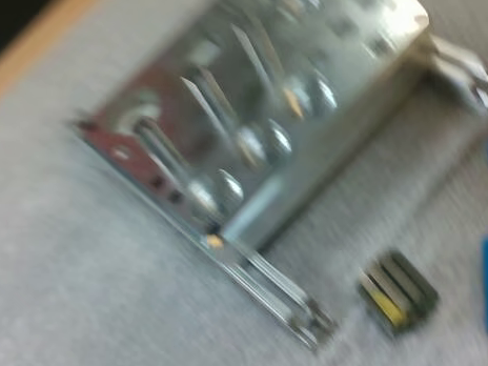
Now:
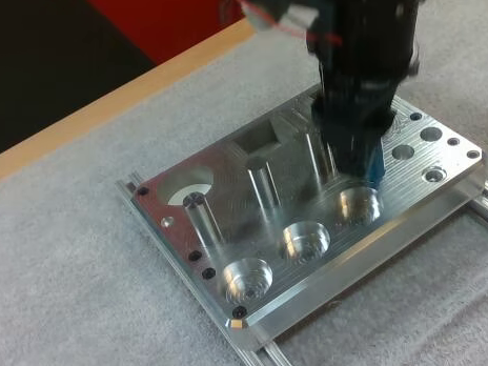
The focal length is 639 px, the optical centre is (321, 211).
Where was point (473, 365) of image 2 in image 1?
[453, 235]
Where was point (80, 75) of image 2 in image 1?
[2, 11]
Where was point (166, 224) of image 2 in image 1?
[122, 155]
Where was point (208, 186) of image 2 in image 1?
[154, 107]
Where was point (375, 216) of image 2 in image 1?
[331, 105]
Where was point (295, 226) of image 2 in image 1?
[251, 132]
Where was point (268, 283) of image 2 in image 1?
[238, 195]
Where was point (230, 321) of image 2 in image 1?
[209, 240]
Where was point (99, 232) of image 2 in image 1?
[59, 177]
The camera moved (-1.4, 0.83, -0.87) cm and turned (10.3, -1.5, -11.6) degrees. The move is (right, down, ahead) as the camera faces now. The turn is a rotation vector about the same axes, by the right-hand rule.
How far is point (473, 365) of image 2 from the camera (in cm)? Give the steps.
Same point in image 1: (453, 235)
Lens distortion: small
Corrected for the turn = (453, 235) rotated by (-10.3, 1.5, 11.6) degrees = (455, 381)
Shift in x = 455 - 473 = -18 px
Pixels from centre = 455 - 321 = 134 px
Depth = (focal length * move right - pixels from centre * move ahead) / shift = (639 * (-1.4) - 134 * (-0.87)) / (-18) = (-894.6 - (-116.58)) / (-18) = -778.02 / (-18) = 43.2 cm
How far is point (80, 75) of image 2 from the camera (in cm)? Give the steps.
Same point in image 1: (2, 11)
Lens distortion: small
Corrected for the turn = (2, 11) rotated by (-10.3, 1.5, 11.6) degrees = (69, 78)
Shift in x = 69 - 80 = -11 px
Pixels from centre = 69 - 321 = -252 px
Depth = (focal length * move right - pixels from centre * move ahead) / shift = (639 * (-1.4) - (-252) * (-0.87)) / (-11) = (-894.6 - 219.24) / (-11) = -1113.84 / (-11) = 101.3 cm
